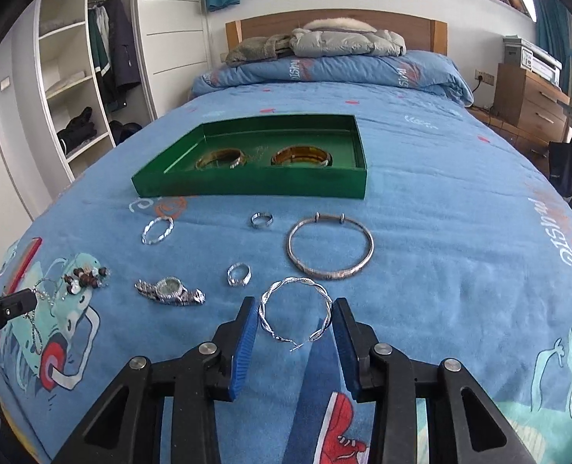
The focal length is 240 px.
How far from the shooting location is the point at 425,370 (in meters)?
0.06

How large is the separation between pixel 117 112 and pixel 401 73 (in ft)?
5.78

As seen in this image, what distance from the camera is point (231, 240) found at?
0.21 meters

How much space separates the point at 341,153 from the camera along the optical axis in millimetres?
321

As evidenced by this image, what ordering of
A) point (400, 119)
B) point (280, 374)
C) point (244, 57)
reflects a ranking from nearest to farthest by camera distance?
point (280, 374), point (400, 119), point (244, 57)

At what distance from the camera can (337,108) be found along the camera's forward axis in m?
0.55

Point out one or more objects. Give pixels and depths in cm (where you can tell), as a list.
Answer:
- twisted silver bangle (268,318)
- silver watch (170,292): 17.1 cm
- large silver bangle (330,248)
- small twisted bangle (157,230)
- chain (37,331)
- green tray (251,186): 25.2 cm

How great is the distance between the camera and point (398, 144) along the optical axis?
13.85 inches

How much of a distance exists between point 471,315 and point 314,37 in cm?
131.0

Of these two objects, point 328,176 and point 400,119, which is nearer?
point 328,176

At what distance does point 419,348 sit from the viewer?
11.9 centimetres

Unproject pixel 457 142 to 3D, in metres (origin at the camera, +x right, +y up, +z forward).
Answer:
(0.353, 0.193, 0.378)

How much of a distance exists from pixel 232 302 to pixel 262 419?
0.09 meters

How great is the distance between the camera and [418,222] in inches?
8.00

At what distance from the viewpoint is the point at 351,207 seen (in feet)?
0.74

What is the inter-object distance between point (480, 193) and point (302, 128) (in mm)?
312

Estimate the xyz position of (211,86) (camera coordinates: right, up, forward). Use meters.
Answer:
(-0.436, 0.839, 1.144)

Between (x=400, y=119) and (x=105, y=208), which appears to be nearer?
(x=105, y=208)
